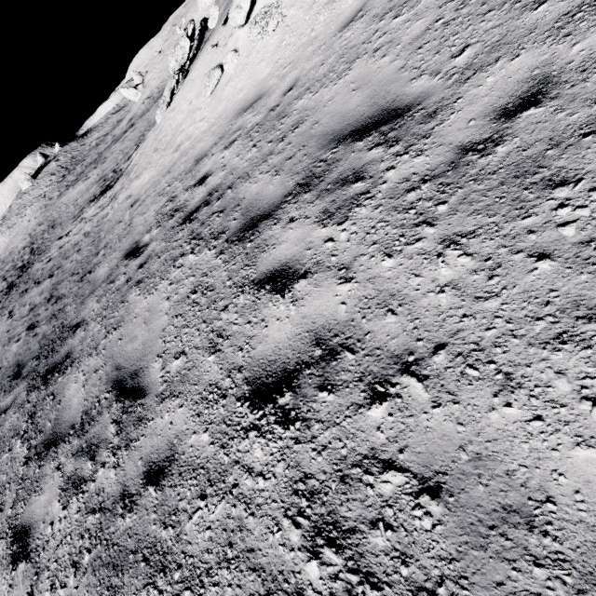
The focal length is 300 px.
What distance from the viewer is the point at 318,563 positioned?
157 centimetres

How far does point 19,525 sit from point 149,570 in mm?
2718

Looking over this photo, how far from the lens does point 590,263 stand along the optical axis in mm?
1490

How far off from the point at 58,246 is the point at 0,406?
1414 centimetres

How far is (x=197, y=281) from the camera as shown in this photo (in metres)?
3.84

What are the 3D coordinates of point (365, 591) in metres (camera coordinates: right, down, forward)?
(0.32, 1.38, 1.40)

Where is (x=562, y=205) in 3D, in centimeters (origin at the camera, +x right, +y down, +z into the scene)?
(151, -53, 169)

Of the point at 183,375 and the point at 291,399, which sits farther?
the point at 183,375

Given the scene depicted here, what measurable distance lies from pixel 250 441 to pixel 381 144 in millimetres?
2909

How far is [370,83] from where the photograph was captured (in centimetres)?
356

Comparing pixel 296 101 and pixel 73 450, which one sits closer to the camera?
pixel 73 450

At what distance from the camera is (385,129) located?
2996mm

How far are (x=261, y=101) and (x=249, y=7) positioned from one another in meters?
3.19

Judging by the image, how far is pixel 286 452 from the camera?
198 cm

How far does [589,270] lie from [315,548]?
6.61ft

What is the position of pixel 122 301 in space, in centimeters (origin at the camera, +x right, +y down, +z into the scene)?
(-310, 6, 527)

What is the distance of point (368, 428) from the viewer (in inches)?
68.7

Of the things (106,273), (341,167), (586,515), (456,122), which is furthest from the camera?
(106,273)

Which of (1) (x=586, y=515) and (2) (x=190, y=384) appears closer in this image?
(1) (x=586, y=515)

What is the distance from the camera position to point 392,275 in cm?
214

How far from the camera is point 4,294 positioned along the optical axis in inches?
742

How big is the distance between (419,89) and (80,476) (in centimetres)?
541

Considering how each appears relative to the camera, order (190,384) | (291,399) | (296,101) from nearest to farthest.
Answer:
(291,399) < (190,384) < (296,101)
